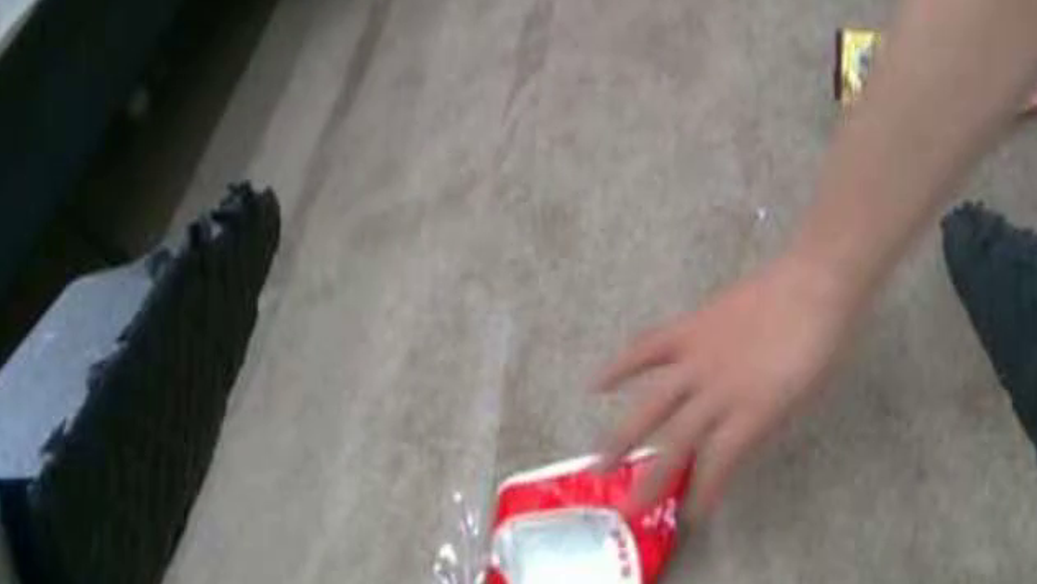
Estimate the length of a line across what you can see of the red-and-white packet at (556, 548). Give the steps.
Real size ≈ 11.9 cm
Opposite edges: (491, 540), (664, 562)
Apparent size = √((664 − 491)² + (562 − 540)²) = 174 px
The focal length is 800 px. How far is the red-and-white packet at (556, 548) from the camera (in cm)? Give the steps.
Depth = focal length × real size ÷ apparent size = 800 × 11.9 ÷ 174 = 54.7 cm
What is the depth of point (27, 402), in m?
0.08
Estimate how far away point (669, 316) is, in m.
0.66
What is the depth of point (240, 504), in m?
0.79
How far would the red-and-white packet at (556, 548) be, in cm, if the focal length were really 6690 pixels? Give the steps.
Depth = focal length × real size ÷ apparent size = 6690 × 11.9 ÷ 174 = 457.5 cm
